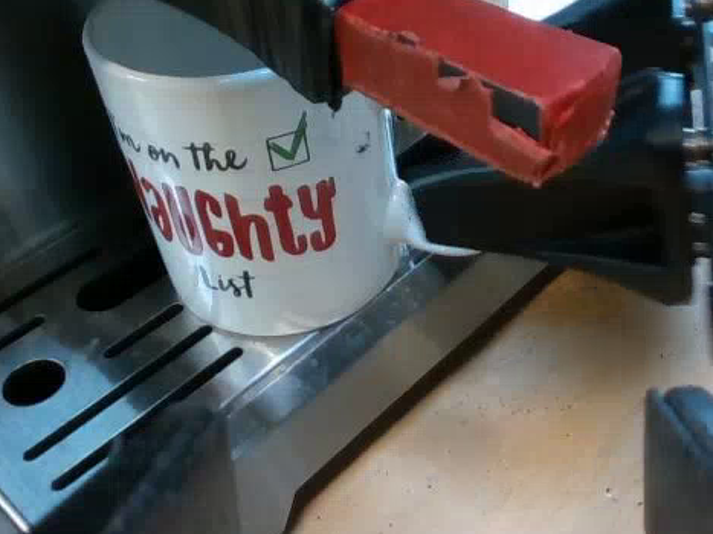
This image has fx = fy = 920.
Let me know the depth of the slotted drip tray near (81, 391). [meters] Leave out the unit.

0.292

Can you estimate how far the slotted drip tray near (81, 391) is from the wooden table near (524, 437) in meters? Leave out the unit.

0.149

how about the spot at pixel (177, 376), is it farther than 0.4 m from the camera
Yes or no?

no

Check whether the distance from the camera to the white mug near (257, 200) is below 0.12 m. Yes or no?

no

In this picture, how far from the camera is the wooden table near (524, 437) in meters? Leave out the unit.

0.325

